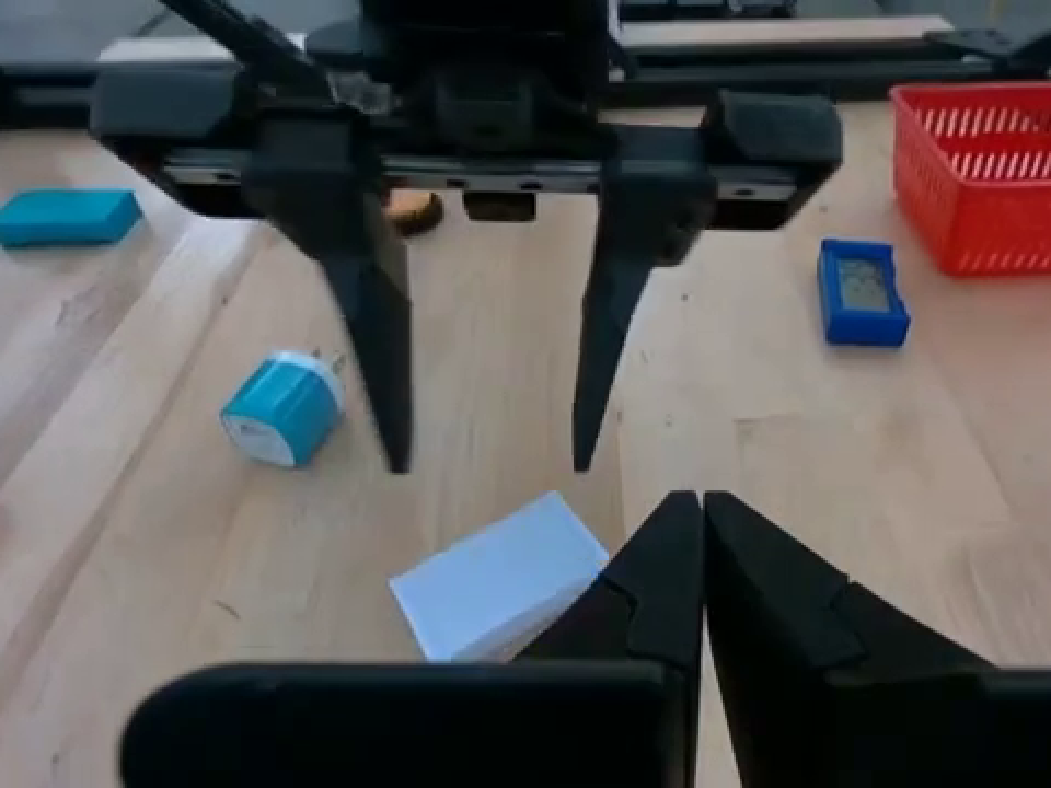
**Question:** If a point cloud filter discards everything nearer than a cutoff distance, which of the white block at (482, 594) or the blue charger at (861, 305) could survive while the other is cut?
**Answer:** The blue charger

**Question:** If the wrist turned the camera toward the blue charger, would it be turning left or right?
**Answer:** Right

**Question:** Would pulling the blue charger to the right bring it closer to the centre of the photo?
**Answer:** No

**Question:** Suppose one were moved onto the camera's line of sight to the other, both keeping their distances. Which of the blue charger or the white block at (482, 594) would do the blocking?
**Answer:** The white block

